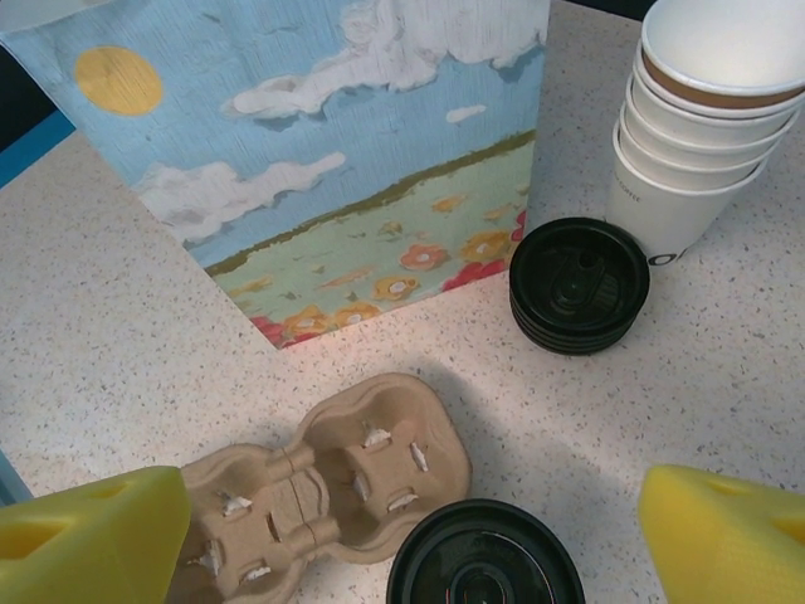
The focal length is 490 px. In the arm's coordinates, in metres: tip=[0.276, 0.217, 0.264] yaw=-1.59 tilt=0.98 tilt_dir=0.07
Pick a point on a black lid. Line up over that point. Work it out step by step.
Black lid: at (479, 550)
Spot straight below the gripper: (456, 545)
Error right in the image: about 0.010 m
Error up in the image: about -0.002 m
Image right, in the arm's axes = (cos(yaw), sin(yaw)) = (cos(-1.59), sin(-1.59)) = (-0.019, -1.000)
Image up, in the arm's axes = (-sin(yaw), cos(yaw)) = (1.000, -0.019)
Move = error right * image right + error up * image up = 0.010 * (-0.019, -1.000) + (-0.002) * (1.000, -0.019) = (-0.002, -0.010) m
Goal = tip + move = (0.276, 0.217) + (-0.002, -0.010) = (0.274, 0.207) m
Distance to move = sqrt((-0.002)^2 + (-0.010)^2) = 0.010 m
Already lined up (within 0.02 m)? 0.010 < 0.02, so yes
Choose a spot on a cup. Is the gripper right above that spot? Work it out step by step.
Cup: at (663, 217)
Spot straight below the gripper: (456, 545)
Error right in the image: about 0.141 m
Error up in the image: about 0.187 m
Image right, in the arm's axes = (cos(yaw), sin(yaw)) = (cos(-1.59), sin(-1.59)) = (-0.019, -1.000)
Image up, in the arm's axes = (-sin(yaw), cos(yaw)) = (1.000, -0.019)
Move = error right * image right + error up * image up = 0.141 * (-0.019, -1.000) + 0.187 * (1.000, -0.019) = (0.184, -0.145) m
Goal = tip + move = (0.276, 0.217) + (0.184, -0.145) = (0.460, 0.072) m
Distance to move = sqrt(0.184^2 + (-0.145)^2) = 0.234 m
Lined up (within 0.02 m)? 0.234 >= 0.02, so no
